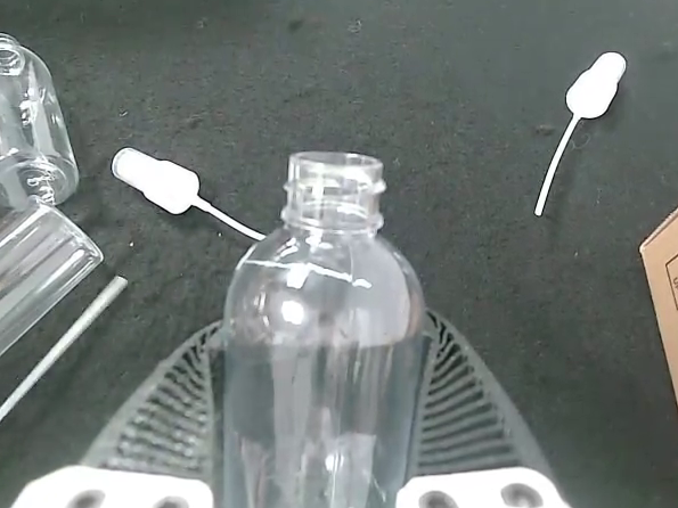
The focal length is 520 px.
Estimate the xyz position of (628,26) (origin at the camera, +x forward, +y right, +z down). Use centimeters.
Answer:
(31.6, 17.7, -13.9)

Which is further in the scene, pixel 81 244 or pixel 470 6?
pixel 470 6

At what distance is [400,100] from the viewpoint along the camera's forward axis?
292 millimetres

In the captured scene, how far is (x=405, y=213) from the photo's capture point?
0.261 meters

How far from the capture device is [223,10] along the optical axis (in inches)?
12.73

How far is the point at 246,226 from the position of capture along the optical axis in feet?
0.845

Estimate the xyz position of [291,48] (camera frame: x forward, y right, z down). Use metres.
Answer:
(0.309, -0.029, -0.123)

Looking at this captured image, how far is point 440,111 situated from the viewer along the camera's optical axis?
11.40 inches

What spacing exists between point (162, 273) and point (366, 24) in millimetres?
195

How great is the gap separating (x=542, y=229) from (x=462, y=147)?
0.061 metres

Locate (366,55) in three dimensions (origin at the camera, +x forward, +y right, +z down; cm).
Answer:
(30.7, 1.6, -11.8)

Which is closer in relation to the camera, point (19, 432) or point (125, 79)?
point (19, 432)

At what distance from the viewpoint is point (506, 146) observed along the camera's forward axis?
27.9cm

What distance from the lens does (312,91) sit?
295mm

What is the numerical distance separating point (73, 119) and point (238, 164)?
98mm

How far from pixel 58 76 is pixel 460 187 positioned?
9.35 inches

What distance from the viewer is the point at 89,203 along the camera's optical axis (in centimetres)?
26.3

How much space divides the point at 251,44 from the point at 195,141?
76mm

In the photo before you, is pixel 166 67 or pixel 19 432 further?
pixel 166 67

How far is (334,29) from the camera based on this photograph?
31.6cm

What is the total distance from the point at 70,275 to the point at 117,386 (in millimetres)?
57
